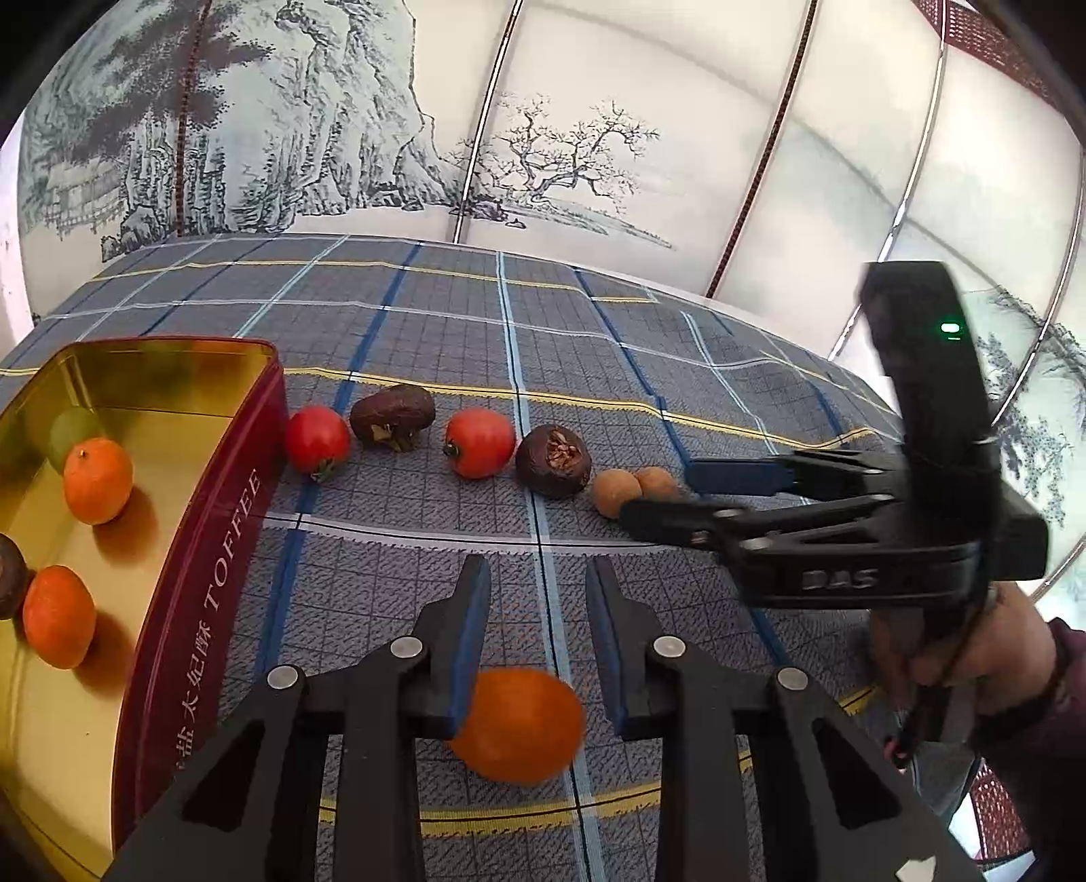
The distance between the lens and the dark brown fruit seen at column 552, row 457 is 19.1 cm.
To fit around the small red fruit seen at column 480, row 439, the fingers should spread 3.1 cm.
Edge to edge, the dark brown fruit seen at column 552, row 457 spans 3.6 cm.
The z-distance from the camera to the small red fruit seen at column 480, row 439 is 18.0 cm.
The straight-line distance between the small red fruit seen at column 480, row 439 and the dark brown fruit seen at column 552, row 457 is 3.4 cm.
